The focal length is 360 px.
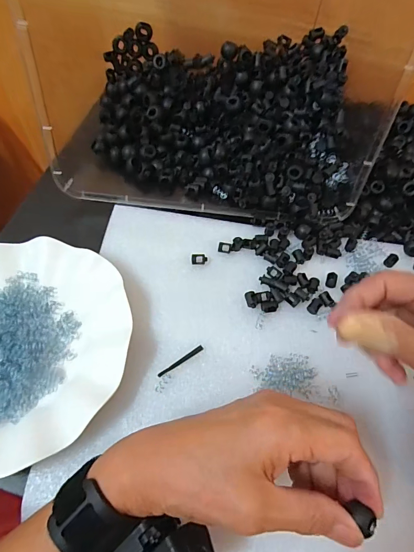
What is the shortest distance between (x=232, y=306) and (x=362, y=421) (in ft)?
0.450

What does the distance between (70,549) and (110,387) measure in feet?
0.315

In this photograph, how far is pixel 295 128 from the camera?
1.179 feet

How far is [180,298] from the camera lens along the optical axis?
0.326 meters

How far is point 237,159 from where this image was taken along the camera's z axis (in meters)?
0.367

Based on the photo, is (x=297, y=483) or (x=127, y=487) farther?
(x=297, y=483)

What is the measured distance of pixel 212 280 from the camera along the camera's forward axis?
0.336 metres

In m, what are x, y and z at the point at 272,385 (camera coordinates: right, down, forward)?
(0.052, 0.087, 0.287)

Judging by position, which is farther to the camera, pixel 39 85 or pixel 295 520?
pixel 39 85

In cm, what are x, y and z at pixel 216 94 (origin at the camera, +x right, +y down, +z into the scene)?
(1.0, -20.1, 39.9)

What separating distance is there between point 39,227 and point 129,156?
4.62 inches

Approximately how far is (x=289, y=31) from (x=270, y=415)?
41.1cm

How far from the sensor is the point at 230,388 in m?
0.289

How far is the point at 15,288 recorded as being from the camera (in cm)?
31.2

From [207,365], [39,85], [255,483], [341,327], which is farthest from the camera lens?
[39,85]

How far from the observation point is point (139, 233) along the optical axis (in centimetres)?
35.2

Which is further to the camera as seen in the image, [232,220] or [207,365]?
[232,220]

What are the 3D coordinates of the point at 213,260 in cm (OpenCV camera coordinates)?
(0.6, -1.5, 34.5)

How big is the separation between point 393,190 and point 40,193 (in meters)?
0.370

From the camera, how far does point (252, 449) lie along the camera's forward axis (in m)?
0.184

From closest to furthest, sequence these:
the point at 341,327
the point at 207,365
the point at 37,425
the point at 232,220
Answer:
1. the point at 341,327
2. the point at 37,425
3. the point at 207,365
4. the point at 232,220

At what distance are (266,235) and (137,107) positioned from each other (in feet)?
0.634

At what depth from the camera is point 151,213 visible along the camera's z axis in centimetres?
36.5
